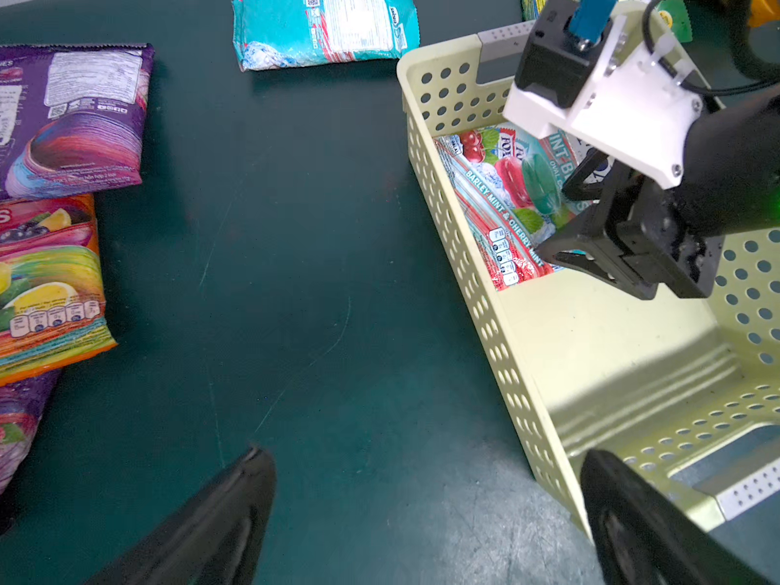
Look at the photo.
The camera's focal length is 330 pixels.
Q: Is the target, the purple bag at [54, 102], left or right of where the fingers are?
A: Left
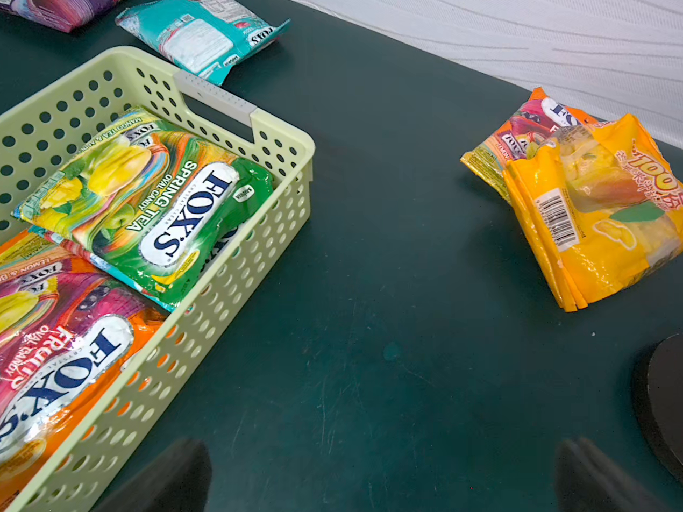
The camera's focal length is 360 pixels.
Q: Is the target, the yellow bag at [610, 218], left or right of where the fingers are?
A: Right
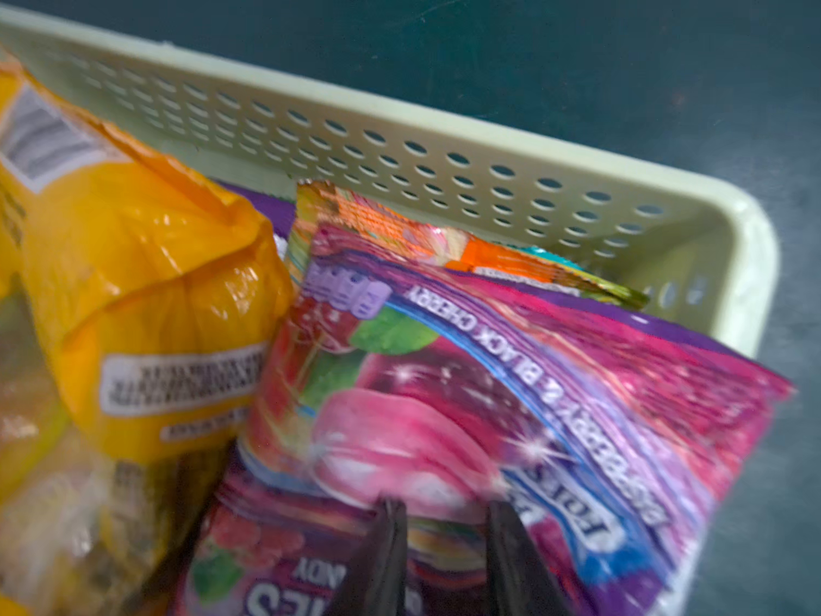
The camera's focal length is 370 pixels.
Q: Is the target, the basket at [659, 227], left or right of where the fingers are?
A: Right
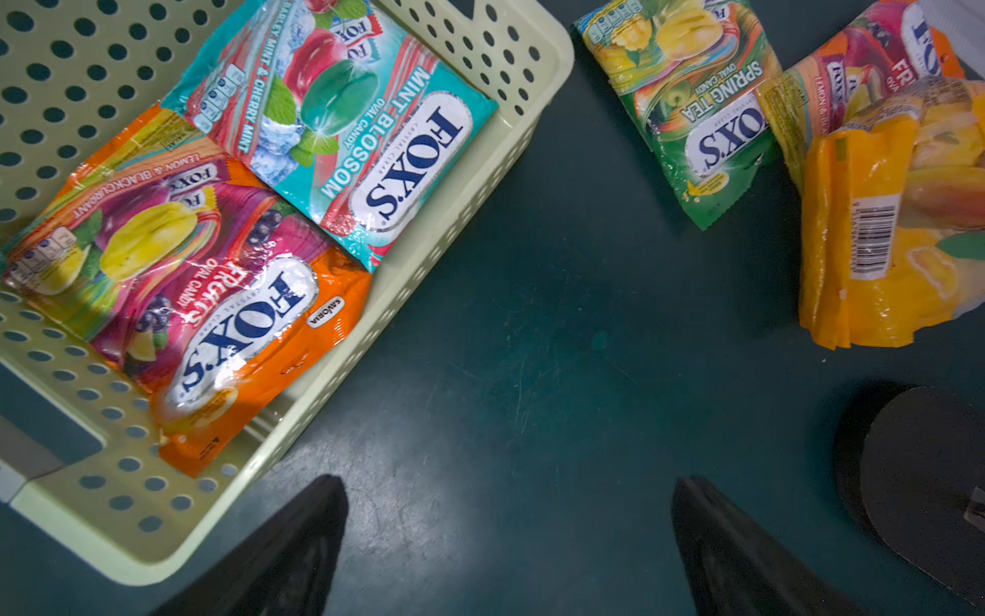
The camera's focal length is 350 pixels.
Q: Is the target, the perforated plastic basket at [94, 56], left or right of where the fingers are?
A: Left
